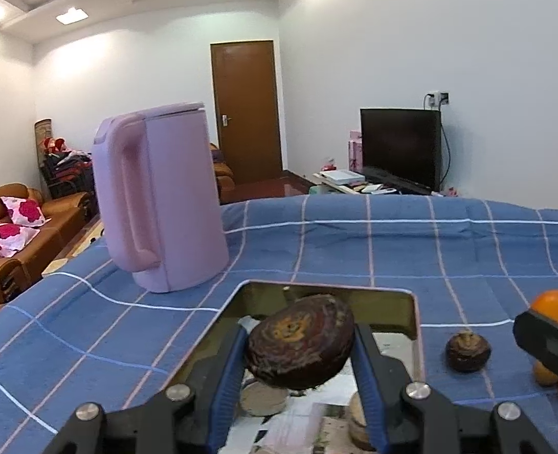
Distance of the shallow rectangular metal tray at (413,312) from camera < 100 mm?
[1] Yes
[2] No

[2] No

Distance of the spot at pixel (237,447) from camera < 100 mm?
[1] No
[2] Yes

[1] No

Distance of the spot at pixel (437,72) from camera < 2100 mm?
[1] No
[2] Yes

[2] Yes

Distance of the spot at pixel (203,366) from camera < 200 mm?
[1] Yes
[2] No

[1] Yes

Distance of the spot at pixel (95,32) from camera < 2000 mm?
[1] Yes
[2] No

[2] No

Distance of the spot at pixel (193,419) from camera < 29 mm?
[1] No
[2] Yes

[1] No

